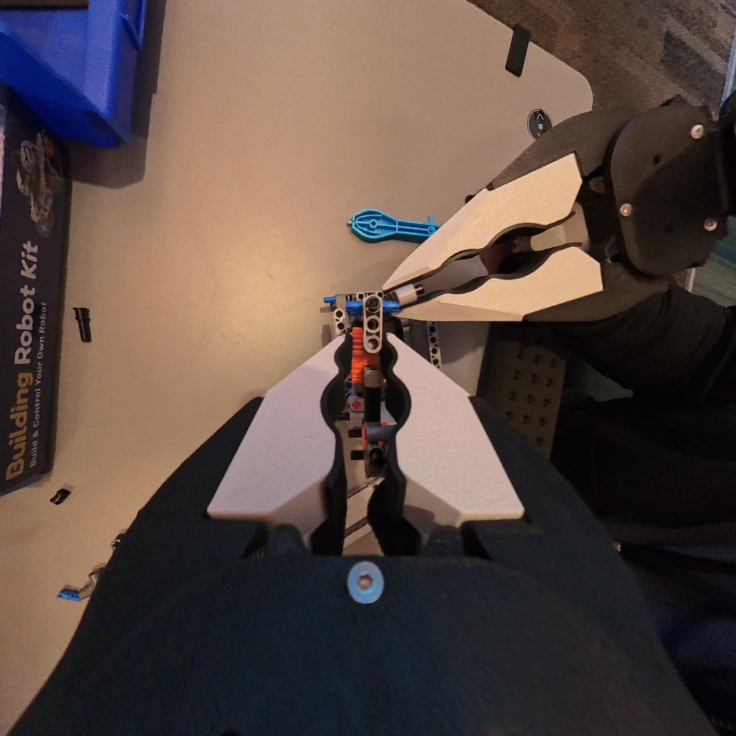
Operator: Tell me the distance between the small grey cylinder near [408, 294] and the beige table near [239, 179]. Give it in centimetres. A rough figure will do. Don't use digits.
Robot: Twenty centimetres
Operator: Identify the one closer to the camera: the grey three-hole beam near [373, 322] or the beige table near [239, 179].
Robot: The grey three-hole beam
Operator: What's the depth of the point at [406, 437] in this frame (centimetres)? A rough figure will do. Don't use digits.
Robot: Eight centimetres
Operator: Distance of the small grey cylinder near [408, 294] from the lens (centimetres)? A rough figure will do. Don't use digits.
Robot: Fifteen centimetres
